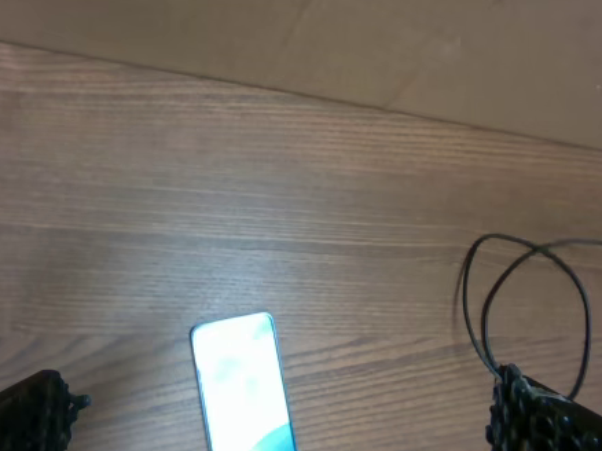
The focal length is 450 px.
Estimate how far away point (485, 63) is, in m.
0.434
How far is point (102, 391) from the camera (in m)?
0.368
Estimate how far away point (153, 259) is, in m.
0.401
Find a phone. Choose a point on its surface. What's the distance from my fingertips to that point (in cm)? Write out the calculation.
Where the fingertips would meet: at (281, 394), depth ≈ 9.5 cm
Phone: at (252, 442), depth ≈ 38.9 cm
Ahead = object depth - fingertip depth = 38.9 - 9.5 = 29.4 cm
Right of the fingertips ≈ -2.8 cm
Down from the fingertips ≈ 14.6 cm
Straight-line distance = √(ahead² + right² + down²) = √(29.4² + (-2.8)² + 14.6²) = 32.9 cm
